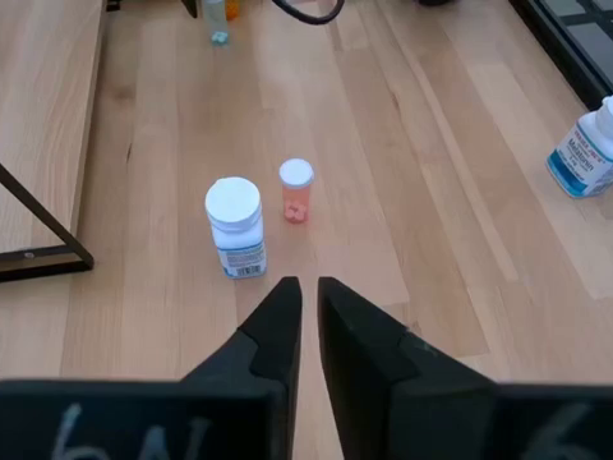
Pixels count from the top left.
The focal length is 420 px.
[request] Panning a tight window horizontally from the white bottle at pixel (607, 142) toward the small pinkish-orange bottle at pixel (295, 170): is that a pan to the right or left?
1) right
2) left
[reply] 2
[request] Would a small move of the gripper to the camera's right take it farther from the white bottle at pixel (607, 142)?
1) yes
2) no
[reply] 2
